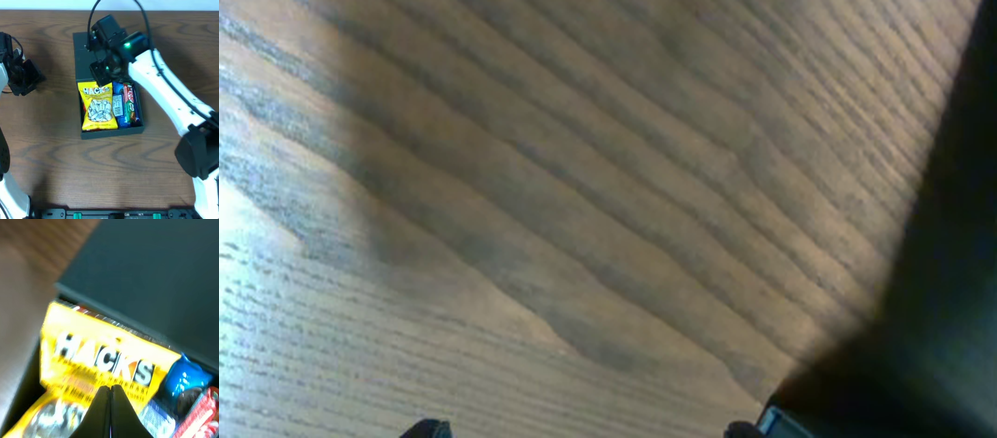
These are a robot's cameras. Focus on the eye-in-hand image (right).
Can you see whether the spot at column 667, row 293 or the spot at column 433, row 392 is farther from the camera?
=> The spot at column 667, row 293.
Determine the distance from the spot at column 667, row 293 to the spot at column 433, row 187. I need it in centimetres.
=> 7.6 centimeters.
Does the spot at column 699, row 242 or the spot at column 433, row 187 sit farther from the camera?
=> The spot at column 699, row 242.
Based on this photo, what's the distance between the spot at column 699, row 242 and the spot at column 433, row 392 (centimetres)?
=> 8.4 centimeters.
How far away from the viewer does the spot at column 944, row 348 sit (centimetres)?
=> 25.1 centimeters.
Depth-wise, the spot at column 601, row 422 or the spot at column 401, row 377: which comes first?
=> The spot at column 401, row 377.
